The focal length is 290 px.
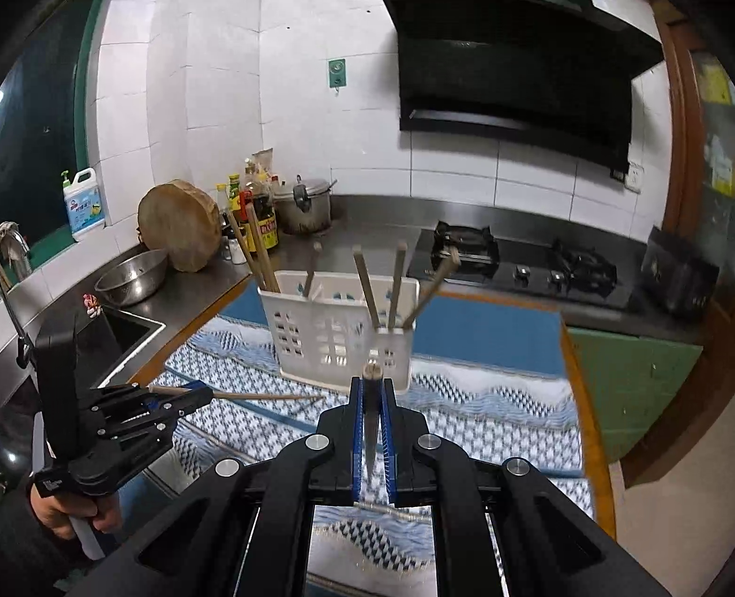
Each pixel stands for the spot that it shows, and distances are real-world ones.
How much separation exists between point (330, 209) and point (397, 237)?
0.349 m

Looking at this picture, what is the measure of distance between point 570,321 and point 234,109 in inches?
52.65

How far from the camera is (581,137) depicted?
2.288 feet

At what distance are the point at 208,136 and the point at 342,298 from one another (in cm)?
89.5

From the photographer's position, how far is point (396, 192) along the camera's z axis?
42.89 inches

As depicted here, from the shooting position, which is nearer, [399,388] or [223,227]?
[399,388]

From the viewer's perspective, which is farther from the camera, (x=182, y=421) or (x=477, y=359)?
(x=477, y=359)

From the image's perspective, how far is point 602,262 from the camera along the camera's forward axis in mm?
727

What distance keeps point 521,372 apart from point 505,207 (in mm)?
797

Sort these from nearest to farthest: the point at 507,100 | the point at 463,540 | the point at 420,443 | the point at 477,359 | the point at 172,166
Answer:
the point at 463,540 < the point at 420,443 < the point at 477,359 < the point at 507,100 < the point at 172,166

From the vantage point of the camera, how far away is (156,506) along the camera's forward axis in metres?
0.207

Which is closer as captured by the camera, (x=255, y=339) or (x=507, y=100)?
(x=255, y=339)

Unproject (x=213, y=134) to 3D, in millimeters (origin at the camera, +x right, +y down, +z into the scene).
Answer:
(-557, -609, 823)

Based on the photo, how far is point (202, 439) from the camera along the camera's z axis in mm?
306

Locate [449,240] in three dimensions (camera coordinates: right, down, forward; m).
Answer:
(0.247, -0.178, 0.841)

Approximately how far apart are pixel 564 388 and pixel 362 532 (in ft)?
1.131

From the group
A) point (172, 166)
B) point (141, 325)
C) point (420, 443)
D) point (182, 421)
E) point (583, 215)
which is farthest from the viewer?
point (583, 215)

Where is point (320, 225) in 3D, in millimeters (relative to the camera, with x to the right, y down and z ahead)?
(-175, -275, 1059)

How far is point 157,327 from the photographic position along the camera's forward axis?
555mm

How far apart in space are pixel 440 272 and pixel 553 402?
283 millimetres

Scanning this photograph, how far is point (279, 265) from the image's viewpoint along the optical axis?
819mm

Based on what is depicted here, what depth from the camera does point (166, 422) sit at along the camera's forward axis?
0.517ft

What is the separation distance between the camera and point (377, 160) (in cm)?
104.5
